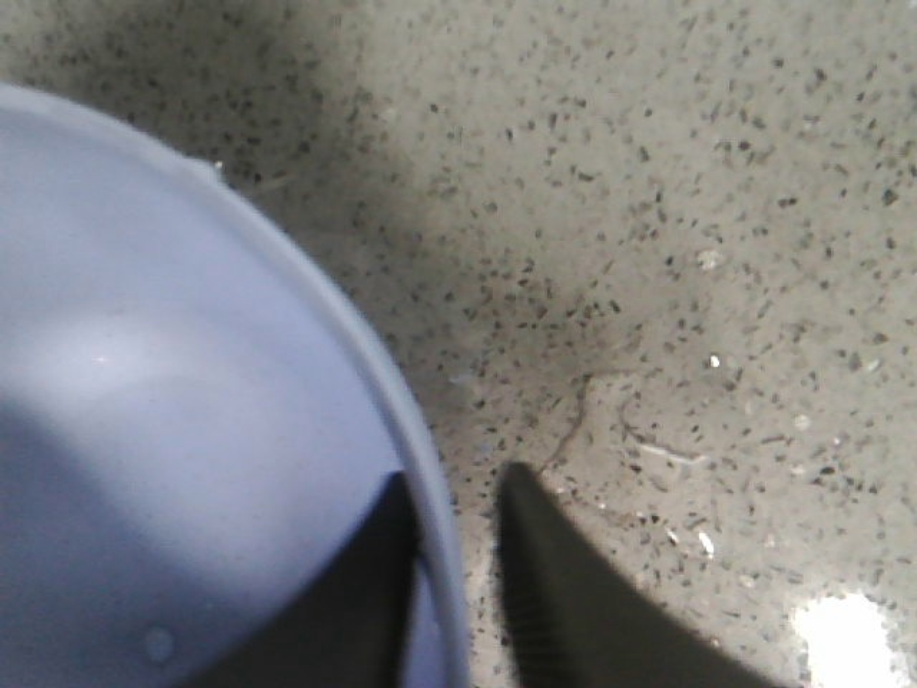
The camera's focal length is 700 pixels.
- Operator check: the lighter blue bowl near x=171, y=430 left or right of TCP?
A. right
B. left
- B
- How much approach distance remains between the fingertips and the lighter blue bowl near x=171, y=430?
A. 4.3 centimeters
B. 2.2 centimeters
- A
